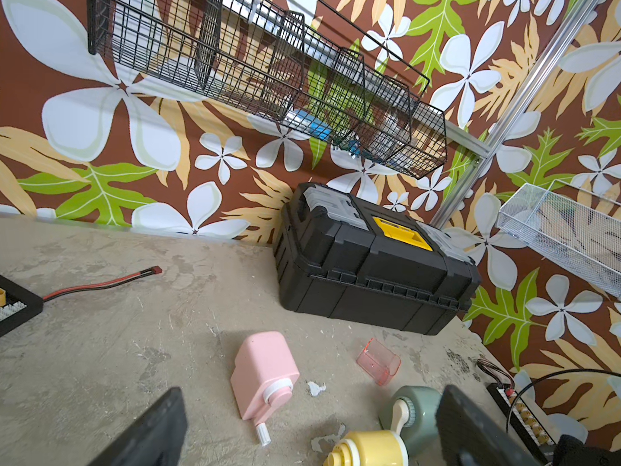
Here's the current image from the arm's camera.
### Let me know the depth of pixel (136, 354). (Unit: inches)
14.2 in

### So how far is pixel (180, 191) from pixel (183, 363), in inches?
12.5 in

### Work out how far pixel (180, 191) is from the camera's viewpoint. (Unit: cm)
57.1 cm

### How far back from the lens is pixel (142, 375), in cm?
34.3 cm

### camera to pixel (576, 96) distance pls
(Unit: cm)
70.1 cm

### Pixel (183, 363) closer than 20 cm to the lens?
No

